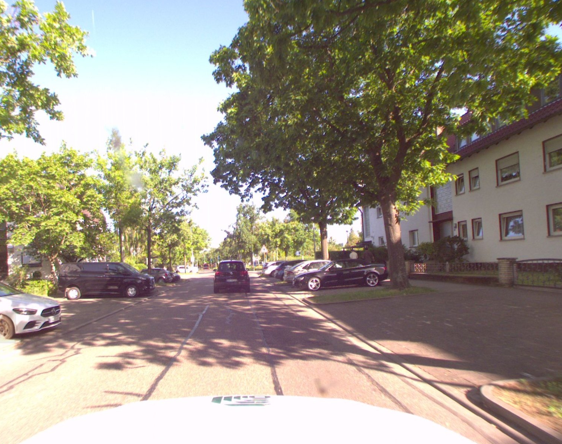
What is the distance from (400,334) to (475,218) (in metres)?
17.9

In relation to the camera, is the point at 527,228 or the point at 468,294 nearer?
the point at 468,294

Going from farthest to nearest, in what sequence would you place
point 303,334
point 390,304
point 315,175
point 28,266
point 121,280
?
point 28,266, point 121,280, point 315,175, point 390,304, point 303,334

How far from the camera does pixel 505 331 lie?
6867mm

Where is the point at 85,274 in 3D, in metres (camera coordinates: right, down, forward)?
(-10.35, 2.70, 17.73)

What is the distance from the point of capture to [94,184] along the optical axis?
65.8 feet

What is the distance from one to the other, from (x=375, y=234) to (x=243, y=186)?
1810cm

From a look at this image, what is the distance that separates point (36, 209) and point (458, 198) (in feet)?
92.2

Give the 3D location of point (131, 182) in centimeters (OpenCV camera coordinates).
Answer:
(-966, -250, 2241)

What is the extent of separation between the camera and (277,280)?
26.9 meters

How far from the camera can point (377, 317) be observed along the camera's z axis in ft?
29.0

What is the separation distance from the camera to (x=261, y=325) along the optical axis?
865 centimetres

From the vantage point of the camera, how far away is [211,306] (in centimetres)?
1223

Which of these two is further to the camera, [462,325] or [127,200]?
[127,200]

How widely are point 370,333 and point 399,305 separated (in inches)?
147

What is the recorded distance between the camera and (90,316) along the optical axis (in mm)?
11644

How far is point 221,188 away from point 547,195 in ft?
52.6

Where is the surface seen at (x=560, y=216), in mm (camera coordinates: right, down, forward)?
(12009, -138, 17654)

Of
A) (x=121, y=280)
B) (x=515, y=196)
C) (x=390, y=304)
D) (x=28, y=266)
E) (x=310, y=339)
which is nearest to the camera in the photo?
(x=310, y=339)

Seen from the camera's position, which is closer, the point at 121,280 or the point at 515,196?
the point at 121,280

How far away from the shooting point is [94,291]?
17744 mm

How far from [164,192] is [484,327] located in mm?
25446

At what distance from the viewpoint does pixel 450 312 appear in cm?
895
